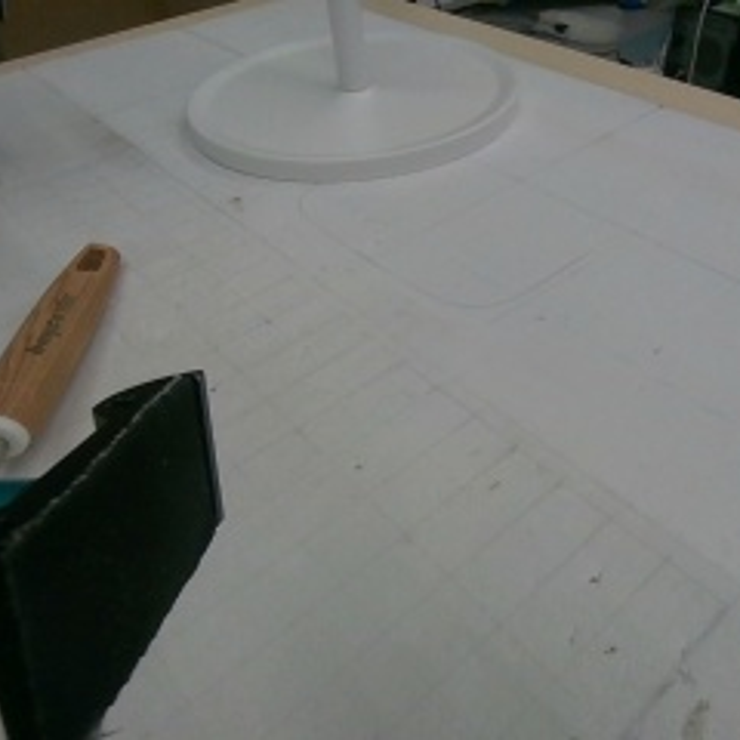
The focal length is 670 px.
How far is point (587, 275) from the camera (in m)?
0.287
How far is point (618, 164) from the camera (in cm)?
35.9
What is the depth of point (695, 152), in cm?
36.5
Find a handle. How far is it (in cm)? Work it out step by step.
Pixel: (13, 402)
Opposite edges: (21, 329), (76, 363)
Span in the image = sqrt((76 - 21)^2 + (363 - 329)^2) = 65 px
Actual span: about 2.2 cm
Distance = focal length * actual span / span in the image = 670 * 2.2 / 65 = 22.7 cm
